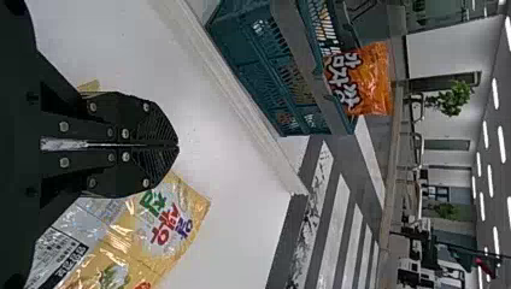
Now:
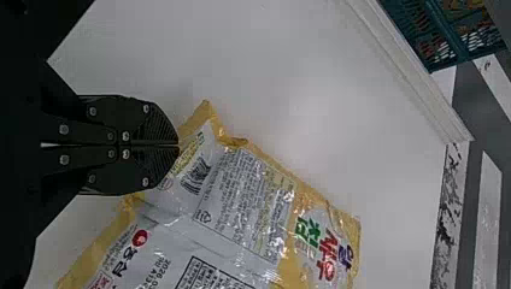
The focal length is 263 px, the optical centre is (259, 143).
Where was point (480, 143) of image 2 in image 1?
[339, 167]
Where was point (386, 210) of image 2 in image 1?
[224, 263]
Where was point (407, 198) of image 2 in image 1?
[247, 247]
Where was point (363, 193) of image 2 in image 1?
[202, 252]
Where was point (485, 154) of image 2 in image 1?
[341, 177]
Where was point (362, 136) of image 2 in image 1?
[209, 198]
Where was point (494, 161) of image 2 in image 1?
[346, 182]
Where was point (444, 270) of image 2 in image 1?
[298, 273]
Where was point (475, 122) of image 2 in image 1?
[338, 149]
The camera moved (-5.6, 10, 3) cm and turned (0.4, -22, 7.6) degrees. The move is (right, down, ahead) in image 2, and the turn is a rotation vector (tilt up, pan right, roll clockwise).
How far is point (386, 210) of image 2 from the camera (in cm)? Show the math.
Match in image 1: (224, 263)
Lens distortion: small
Corrected for the turn = (224, 263) rotated by (-0.4, 22, -7.6) degrees = (344, 266)
Shift in y = 266 - 210 = 56 px
Pixels from centre = 266 - 143 = 123 px
Depth = (focal length · move down - pixels from centre · move ahead) / shift = (263 · 10 - 123 · 3) / 56 = (2630 - 369) / 56 = 2261 / 56 = 40.4 cm
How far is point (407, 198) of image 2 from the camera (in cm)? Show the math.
Match in image 1: (247, 247)
Lens distortion: small
Corrected for the turn = (247, 247) rotated by (-0.4, 22, -7.6) degrees = (367, 250)
Shift in y = 250 - 198 = 52 px
Pixels from centre = 250 - 143 = 107 px
Depth = (focal length · move down - pixels from centre · move ahead) / shift = (263 · 10 - 107 · 3) / 52 = (2630 - 321) / 52 = 2309 / 52 = 44.4 cm
